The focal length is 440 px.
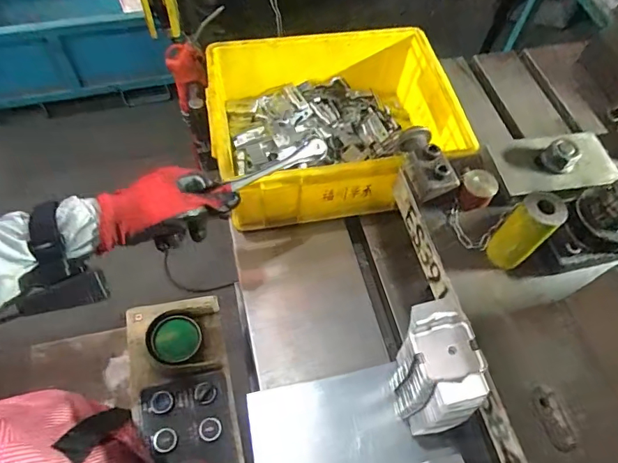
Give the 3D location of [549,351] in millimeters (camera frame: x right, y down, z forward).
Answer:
(249, 125, 461)

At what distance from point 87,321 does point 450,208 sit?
1427 mm

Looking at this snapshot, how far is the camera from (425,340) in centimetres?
40.7

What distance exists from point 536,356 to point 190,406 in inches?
18.06

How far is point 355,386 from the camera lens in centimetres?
54.3

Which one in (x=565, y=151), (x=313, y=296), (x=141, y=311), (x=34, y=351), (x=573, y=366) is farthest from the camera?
(x=34, y=351)

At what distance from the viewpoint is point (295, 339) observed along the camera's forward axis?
58.5cm

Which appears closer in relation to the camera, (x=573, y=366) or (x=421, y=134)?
(x=573, y=366)

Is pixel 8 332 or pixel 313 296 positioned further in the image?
pixel 8 332

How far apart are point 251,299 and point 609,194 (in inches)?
17.03

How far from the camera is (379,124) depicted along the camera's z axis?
0.706 m

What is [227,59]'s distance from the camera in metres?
0.687

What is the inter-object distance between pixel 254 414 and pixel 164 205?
0.887 ft

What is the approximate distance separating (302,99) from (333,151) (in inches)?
4.29

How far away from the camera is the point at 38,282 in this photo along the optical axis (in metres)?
0.400

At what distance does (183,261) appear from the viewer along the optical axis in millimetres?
1657

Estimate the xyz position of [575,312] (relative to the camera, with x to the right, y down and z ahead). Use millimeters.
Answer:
(270, 82, 451)

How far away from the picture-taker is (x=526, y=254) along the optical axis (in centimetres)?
46.7

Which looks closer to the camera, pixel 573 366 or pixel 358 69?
pixel 573 366

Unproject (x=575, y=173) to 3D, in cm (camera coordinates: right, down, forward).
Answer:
(32.0, -6.9, 53.4)

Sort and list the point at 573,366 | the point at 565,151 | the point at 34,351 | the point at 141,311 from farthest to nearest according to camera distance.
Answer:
1. the point at 34,351
2. the point at 141,311
3. the point at 565,151
4. the point at 573,366

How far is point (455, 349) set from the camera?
396mm

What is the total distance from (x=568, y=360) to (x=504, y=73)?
607mm
